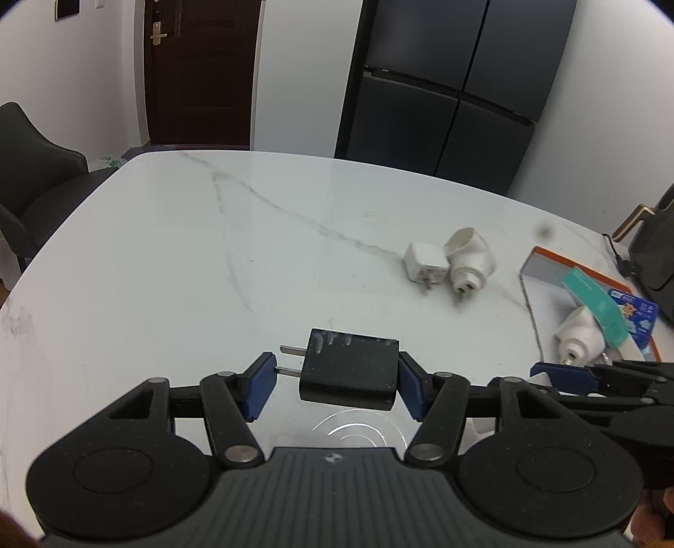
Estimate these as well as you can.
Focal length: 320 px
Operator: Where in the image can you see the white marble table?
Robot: (169,274)
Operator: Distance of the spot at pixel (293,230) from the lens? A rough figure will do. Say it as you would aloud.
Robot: Thirty-six centimetres
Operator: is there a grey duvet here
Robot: No
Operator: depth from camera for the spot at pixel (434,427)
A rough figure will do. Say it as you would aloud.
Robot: Seven centimetres
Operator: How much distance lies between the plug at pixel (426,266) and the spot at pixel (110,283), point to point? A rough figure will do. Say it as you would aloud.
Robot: Thirty-two centimetres
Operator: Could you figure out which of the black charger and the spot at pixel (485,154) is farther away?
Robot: The spot at pixel (485,154)
